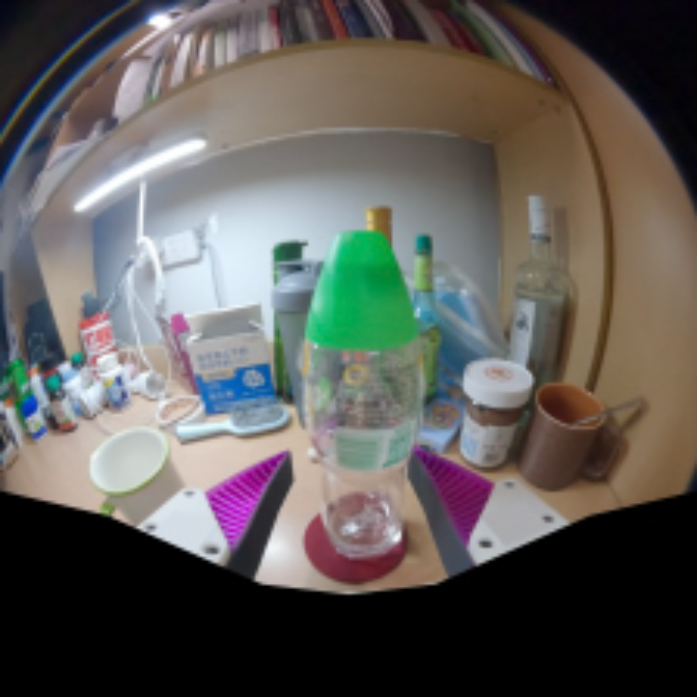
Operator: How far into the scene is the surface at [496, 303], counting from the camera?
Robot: 57.1cm
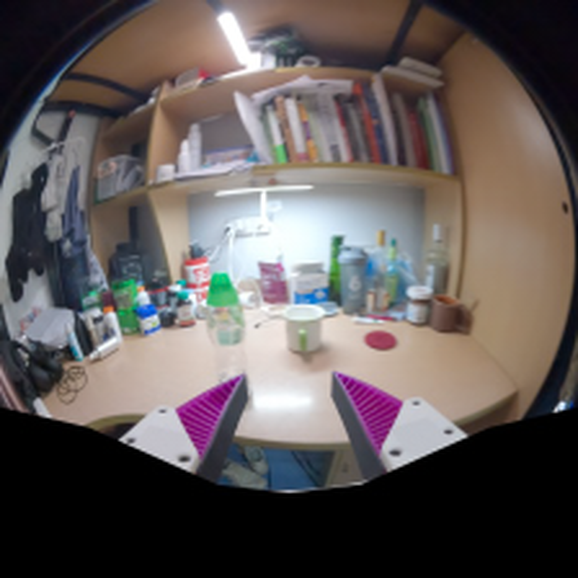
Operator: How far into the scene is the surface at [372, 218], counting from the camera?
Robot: 89.9cm
